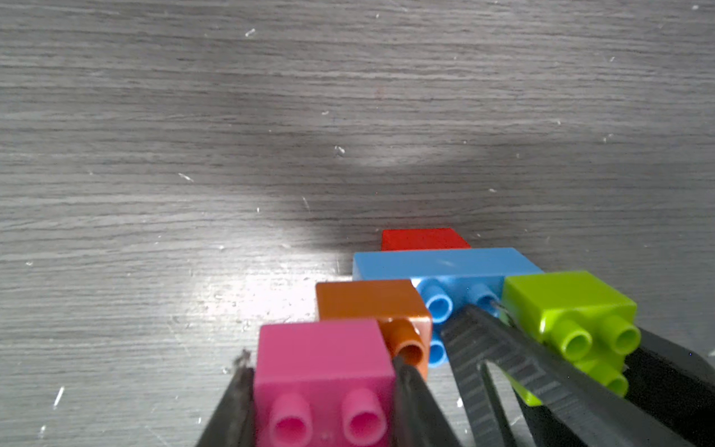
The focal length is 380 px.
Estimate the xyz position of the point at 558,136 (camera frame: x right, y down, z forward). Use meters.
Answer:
(0.084, -0.035, 0.166)

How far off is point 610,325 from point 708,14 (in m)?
0.139

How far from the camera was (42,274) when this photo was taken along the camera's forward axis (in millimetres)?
136

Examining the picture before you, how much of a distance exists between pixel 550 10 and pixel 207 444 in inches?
6.82

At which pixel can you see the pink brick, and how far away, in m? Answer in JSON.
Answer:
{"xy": [325, 414], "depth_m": 0.081}

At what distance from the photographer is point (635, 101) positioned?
0.553 ft

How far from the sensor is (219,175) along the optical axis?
0.139 meters

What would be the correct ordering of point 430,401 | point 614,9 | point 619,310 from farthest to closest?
point 614,9 > point 619,310 > point 430,401

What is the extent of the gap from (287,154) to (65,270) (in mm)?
96

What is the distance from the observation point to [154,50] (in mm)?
121

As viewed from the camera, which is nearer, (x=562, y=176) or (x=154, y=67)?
(x=154, y=67)

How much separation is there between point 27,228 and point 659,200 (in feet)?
0.875

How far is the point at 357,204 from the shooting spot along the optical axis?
0.155m

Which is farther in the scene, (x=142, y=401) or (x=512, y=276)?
(x=142, y=401)

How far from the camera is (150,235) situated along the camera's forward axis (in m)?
0.141

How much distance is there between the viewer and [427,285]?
130 millimetres

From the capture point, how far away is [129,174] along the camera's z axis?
13.2cm

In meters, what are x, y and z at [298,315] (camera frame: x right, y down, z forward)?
(-0.026, 0.036, 0.165)
